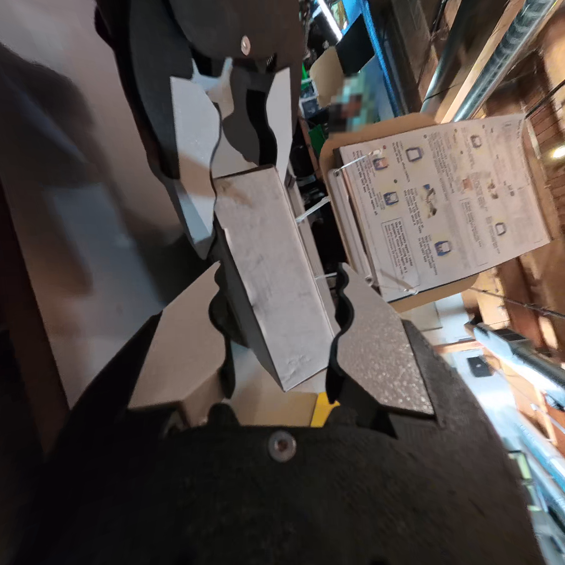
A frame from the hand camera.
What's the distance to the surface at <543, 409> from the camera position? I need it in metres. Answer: Approximately 4.354 m
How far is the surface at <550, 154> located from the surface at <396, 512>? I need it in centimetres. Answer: Approximately 503.7 cm
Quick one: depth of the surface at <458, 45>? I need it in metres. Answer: Approximately 2.777 m
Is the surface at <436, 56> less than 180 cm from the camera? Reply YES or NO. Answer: NO
